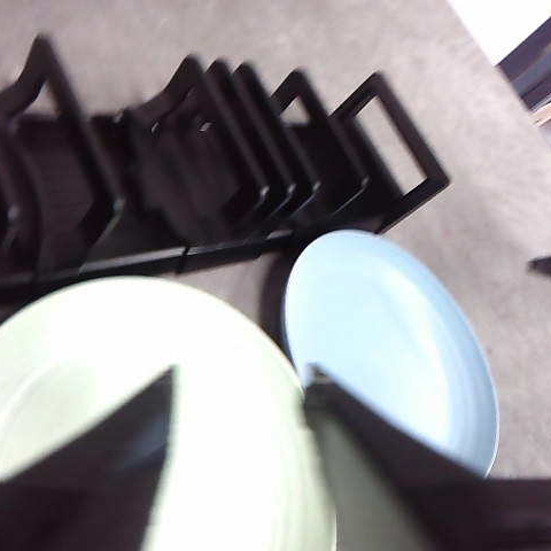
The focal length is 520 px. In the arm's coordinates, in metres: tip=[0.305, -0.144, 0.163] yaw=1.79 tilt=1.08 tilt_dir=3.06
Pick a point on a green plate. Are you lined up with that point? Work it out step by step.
Green plate: at (75, 379)
Spot straight below the gripper: (80, 510)
Error right in the picture ≈ -0.015 m
Error up in the picture ≈ 0.058 m
Picture right, in the arm's axes = (cos(yaw), sin(yaw)) = (cos(1.79), sin(1.79)) = (-0.217, 0.976)
Picture up, in the arm's axes = (-sin(yaw), cos(yaw)) = (-0.976, -0.217)
Move = error right × picture right + error up × picture up = -0.015 × (-0.217, 0.976) + 0.058 × (-0.976, -0.217) = (-0.053, -0.027) m
Target = tip + move = (0.305, -0.144) + (-0.053, -0.027) = (0.252, -0.171) m
Length of the move = √((-0.053)² + (-0.027)²) = 0.059 m
Lined up (within 0.02 m)? 0.059 ≥ 0.02, so no
